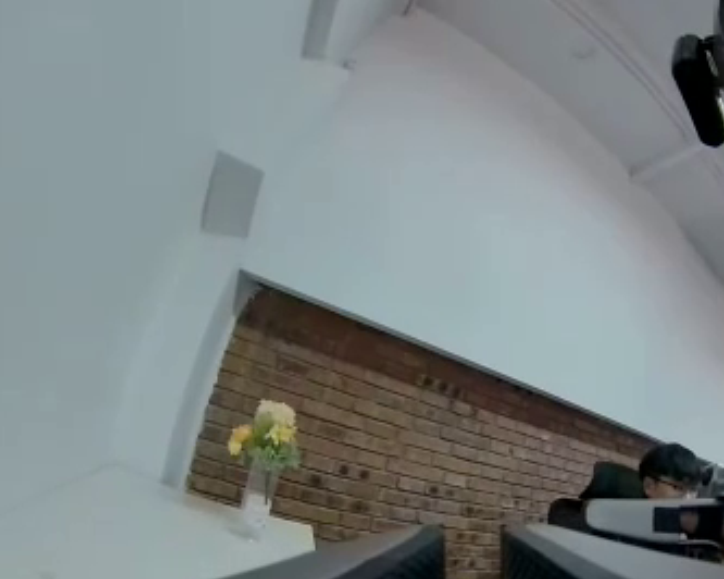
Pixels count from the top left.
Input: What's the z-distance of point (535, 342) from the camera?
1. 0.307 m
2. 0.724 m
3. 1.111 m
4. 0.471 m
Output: 3
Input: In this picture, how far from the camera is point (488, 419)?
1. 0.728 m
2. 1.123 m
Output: 2
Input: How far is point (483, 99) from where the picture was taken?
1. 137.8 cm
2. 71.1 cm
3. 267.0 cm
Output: 1
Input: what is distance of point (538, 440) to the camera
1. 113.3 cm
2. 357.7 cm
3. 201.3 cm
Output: 1
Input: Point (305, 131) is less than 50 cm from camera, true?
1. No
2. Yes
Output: 1
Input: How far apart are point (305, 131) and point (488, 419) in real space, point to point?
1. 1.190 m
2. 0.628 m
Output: 1
